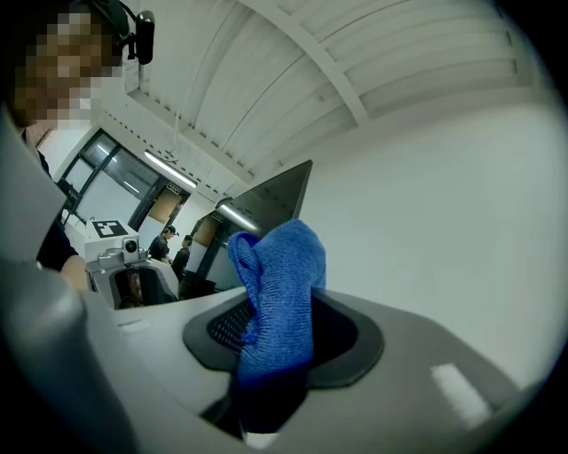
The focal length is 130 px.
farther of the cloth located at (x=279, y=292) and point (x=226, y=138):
point (x=226, y=138)
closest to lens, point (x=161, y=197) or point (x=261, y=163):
point (x=261, y=163)
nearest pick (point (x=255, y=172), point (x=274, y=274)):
point (x=274, y=274)
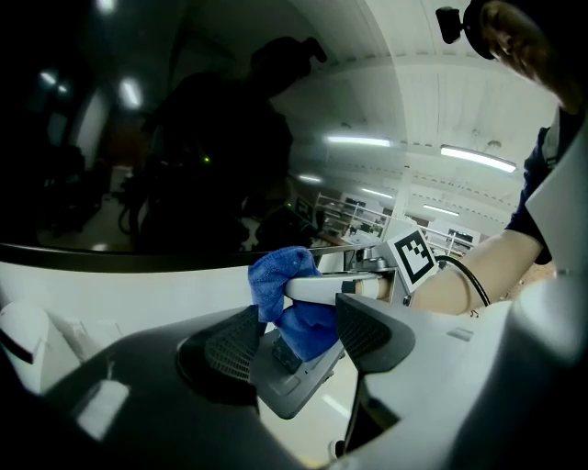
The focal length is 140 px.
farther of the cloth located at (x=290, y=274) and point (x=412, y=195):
point (x=412, y=195)
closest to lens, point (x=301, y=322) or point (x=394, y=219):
point (x=301, y=322)
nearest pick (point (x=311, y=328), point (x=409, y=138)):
point (x=311, y=328)
